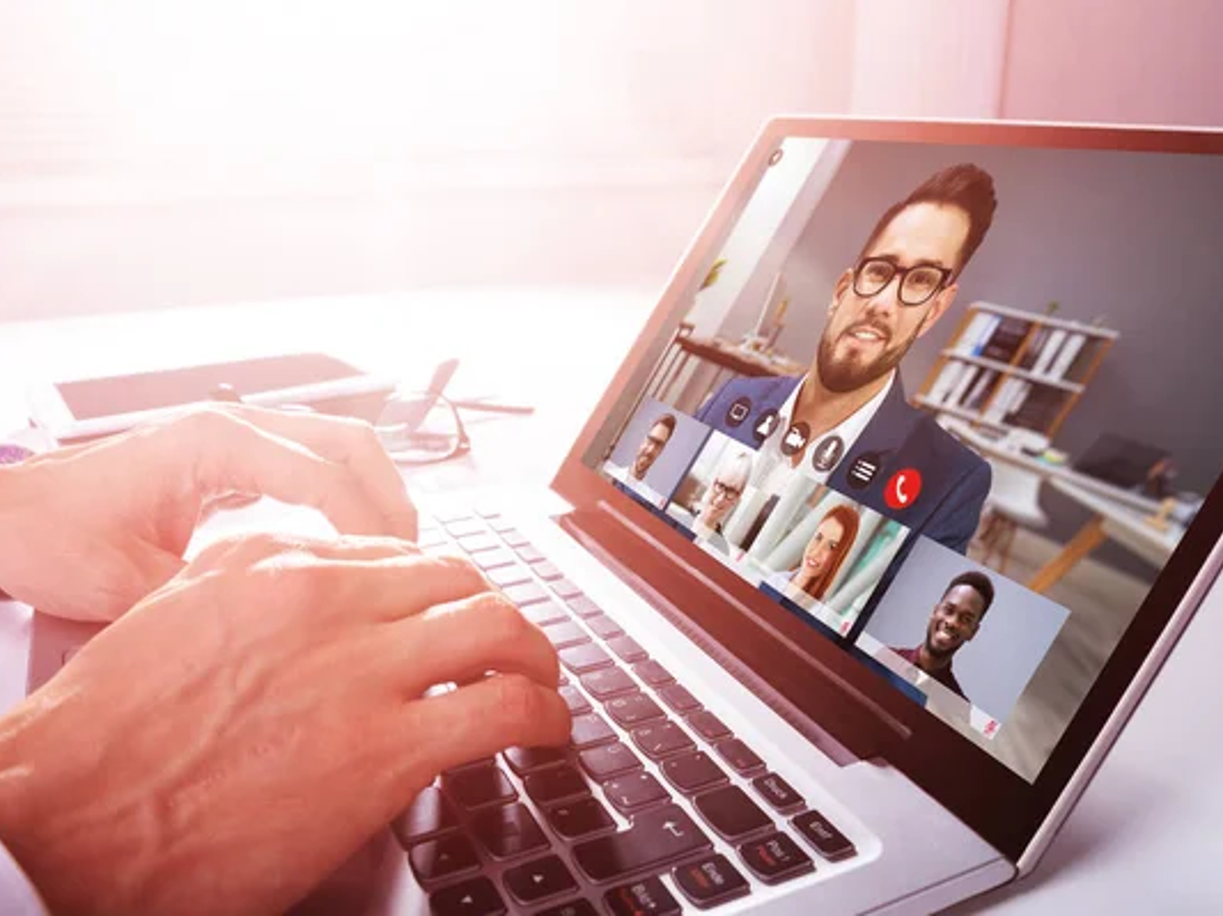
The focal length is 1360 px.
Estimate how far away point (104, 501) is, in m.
0.415
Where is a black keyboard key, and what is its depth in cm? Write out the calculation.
Pixel: (641, 845)
Edge pixels: (579, 866), (698, 827)
Span in pixels = sqrt((698 - 579)**2 + (866 - 827)**2) = 125 px
Actual span ~ 2.8 cm
Depth = focal length * actual span / span in pixels = 1360 * 2.8 / 125 = 30.5 cm
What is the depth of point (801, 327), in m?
0.430
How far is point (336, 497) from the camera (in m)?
0.424
